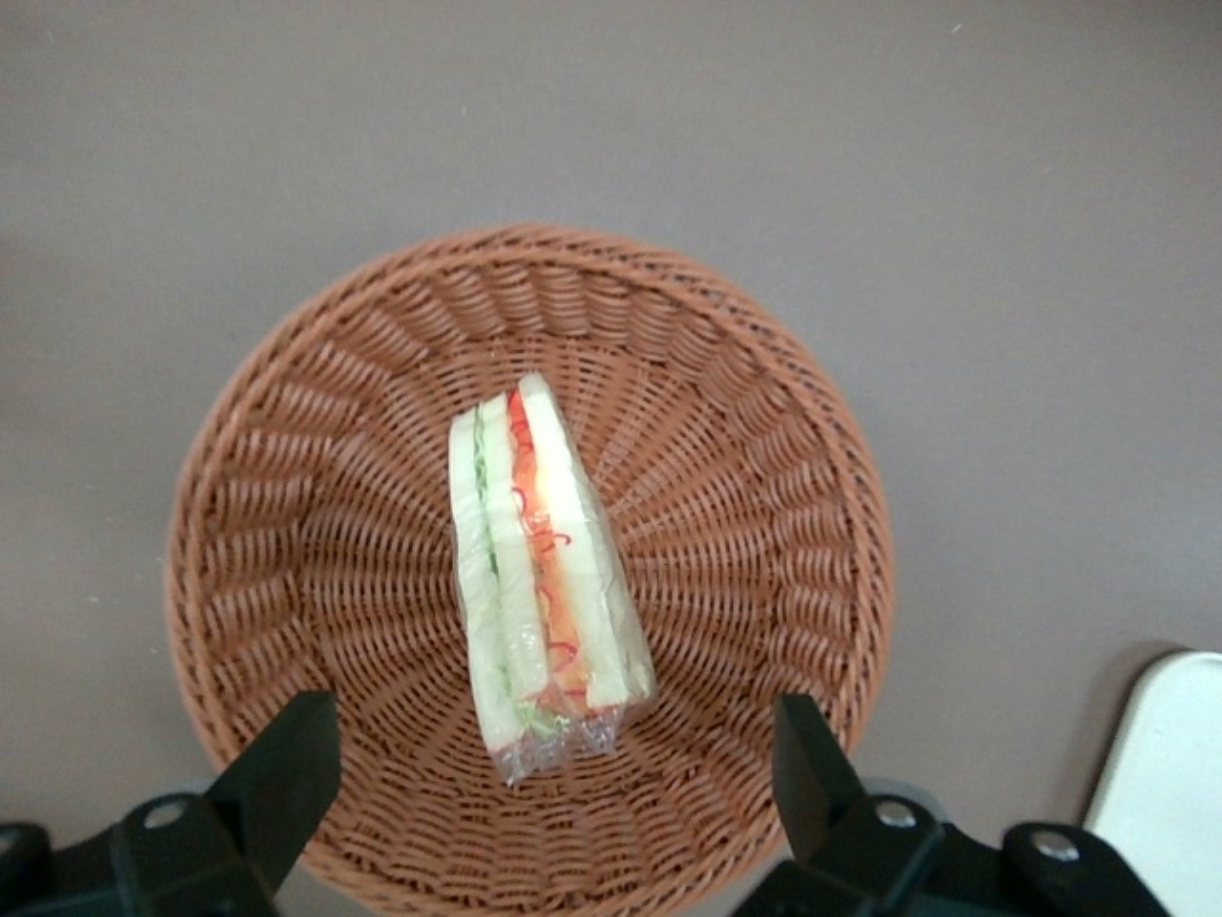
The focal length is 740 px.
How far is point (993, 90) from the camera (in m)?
0.349
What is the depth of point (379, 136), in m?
0.338
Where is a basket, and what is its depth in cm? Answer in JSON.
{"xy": [722, 449], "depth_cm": 33.9}
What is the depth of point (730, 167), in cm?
34.6
